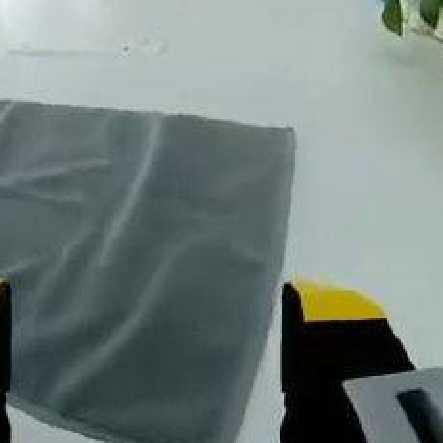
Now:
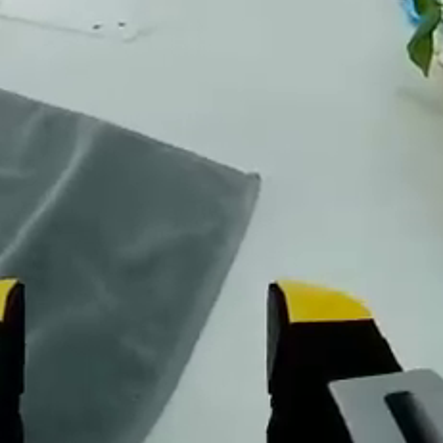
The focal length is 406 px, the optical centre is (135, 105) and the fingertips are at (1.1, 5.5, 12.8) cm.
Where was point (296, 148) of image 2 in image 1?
[312, 109]
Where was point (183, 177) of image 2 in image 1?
[236, 140]
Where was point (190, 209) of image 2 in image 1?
[248, 164]
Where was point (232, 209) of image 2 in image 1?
[278, 159]
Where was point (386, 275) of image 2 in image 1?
[406, 189]
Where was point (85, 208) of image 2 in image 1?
[175, 174]
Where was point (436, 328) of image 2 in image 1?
out of view
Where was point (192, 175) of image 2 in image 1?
[242, 138]
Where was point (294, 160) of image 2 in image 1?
[313, 117]
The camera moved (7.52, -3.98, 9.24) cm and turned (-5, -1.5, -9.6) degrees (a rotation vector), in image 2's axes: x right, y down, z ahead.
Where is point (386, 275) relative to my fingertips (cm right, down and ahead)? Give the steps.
Same point in image 1: (406, 189)
Lens distortion: too large to triangulate
Depth ≈ 23.8 cm
Right of the camera ≈ 18.4 cm
Down from the camera ≈ 12.5 cm
From the fingertips = (right, down, depth) - fingertips = (18.4, 12.5, 23.8) - (1.1, 5.5, 12.8) = (17.3, 7.0, 11.0) cm
Between the fingers? no
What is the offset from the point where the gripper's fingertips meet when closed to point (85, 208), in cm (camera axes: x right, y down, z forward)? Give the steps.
Same point in image 1: (175, 174)
Lens distortion: small
Without the rotation = (175, 174) rotated by (5, 1.5, 9.6) degrees = (176, 145)
Disparity in x = 176 - 85 = 91 px
Pixels from centre = 176 - 135 = 41 px
Depth = (focal length · move right - pixels from centre · move ahead) / disparity = (406 · 7.52 - 41 · 9.24) / 91 = (3053.12 - 378.84) / 91 = 2674.28 / 91 = 29.4 cm
Right of the camera ≈ -3.8 cm
Down from the camera ≈ 7.6 cm
From the fingertips = (right, down, depth) - fingertips = (-3.8, 7.6, 29.4) - (1.1, 5.5, 12.8) = (-4.9, 2.1, 16.6) cm
Between the fingers? no
